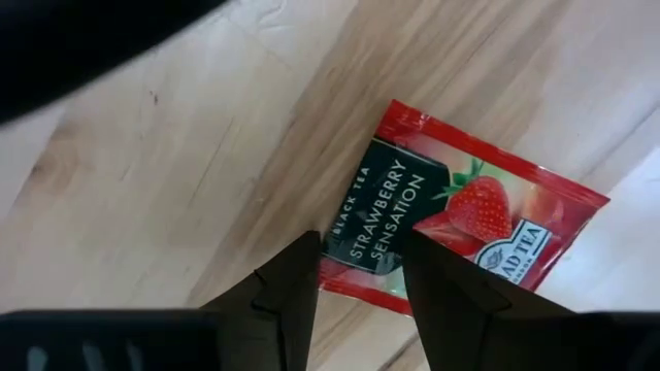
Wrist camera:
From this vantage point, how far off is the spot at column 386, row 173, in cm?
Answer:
It's about 9.7 centimetres away.
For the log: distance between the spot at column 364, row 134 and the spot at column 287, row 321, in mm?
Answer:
Somewhere around 53 millimetres.
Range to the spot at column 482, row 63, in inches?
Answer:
Approximately 3.5 inches.
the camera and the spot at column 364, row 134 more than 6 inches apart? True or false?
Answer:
false
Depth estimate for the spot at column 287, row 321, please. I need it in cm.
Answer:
The depth is 6.3 centimetres.
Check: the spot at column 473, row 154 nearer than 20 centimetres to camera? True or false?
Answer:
true
